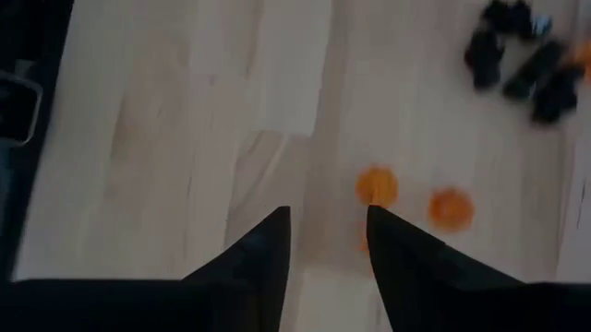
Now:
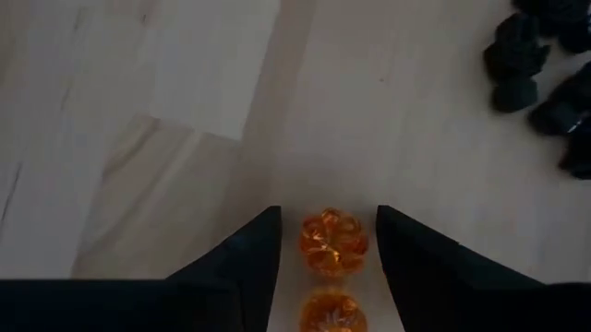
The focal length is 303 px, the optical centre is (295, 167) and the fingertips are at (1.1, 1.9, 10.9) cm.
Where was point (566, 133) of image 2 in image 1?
[527, 99]
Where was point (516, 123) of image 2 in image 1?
[494, 97]
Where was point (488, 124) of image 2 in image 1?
[473, 101]
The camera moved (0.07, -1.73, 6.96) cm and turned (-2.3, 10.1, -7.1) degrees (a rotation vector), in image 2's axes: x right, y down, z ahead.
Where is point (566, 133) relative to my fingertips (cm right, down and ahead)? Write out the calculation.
In image 1: (527, 99)
Lens distortion: small
With the camera's turn undone = (527, 99) rotated by (2.3, -10.1, 7.1) degrees = (459, 118)
Disparity in x = 459 - 566 = -107 px
Pixels from centre = 459 - 295 = 164 px
Depth = (focal length * move right - pixels from centre * move ahead) / disparity = (303 * 0.07 - 164 * 6.96) / (-107) = (21.21 - 1141.44) / (-107) = -1120.23 / (-107) = 10.5 cm
Right of the camera = (x - centre x) * depth / focal length = (566 - 295) * 10.5 / 303 = 9.4 cm
Down from the camera = (y - centre y) * depth / focal length = (133 - 167) * 10.5 / 303 = -1.2 cm
From the fingertips = (right, down, depth) - fingertips = (9.4, -1.2, 10.5) - (1.1, 1.9, 10.9) = (8.3, -3.1, -0.4) cm
Between the fingers? no
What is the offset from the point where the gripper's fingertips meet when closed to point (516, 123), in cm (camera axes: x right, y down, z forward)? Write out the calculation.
In image 1: (494, 97)
Lens distortion: small
With the camera's turn undone = (494, 97) rotated by (2.3, -10.1, 7.1) degrees = (433, 111)
Disparity in x = 433 - 516 = -83 px
Pixels from centre = 433 - 295 = 138 px
Depth = (focal length * move right - pixels from centre * move ahead) / disparity = (303 * 0.07 - 138 * 6.96) / (-83) = (21.21 - 960.48) / (-83) = -939.27 / (-83) = 11.3 cm
Right of the camera ≈ 8.4 cm
Down from the camera ≈ -1.7 cm
From the fingertips = (right, down, depth) - fingertips = (8.4, -1.7, 11.3) - (1.1, 1.9, 10.9) = (7.3, -3.6, 0.4) cm
Between the fingers? no
